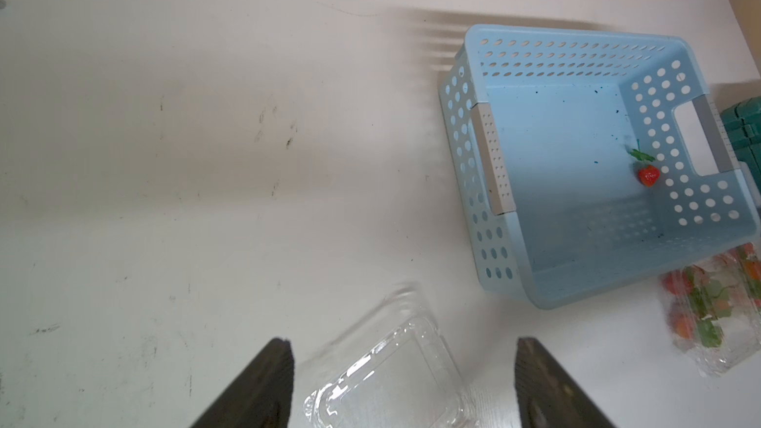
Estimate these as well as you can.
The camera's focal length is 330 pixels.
Operator: What lateral offset do the fingertips have to make up to be aligned with the blue basket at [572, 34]? (in m) No need to be exact. Return JSON. Positive means right.
Robot: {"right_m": 0.16}
Operator: In the wrist camera image, does the gripper need to move up or down to point straight at the blue basket? Return JSON.
Robot: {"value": "up"}
Operator: How deep is the blue basket relative to the fingertips, in the gripper's pointing direction? (in m) No need to be exact. Return JSON.
Robot: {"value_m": 0.27}
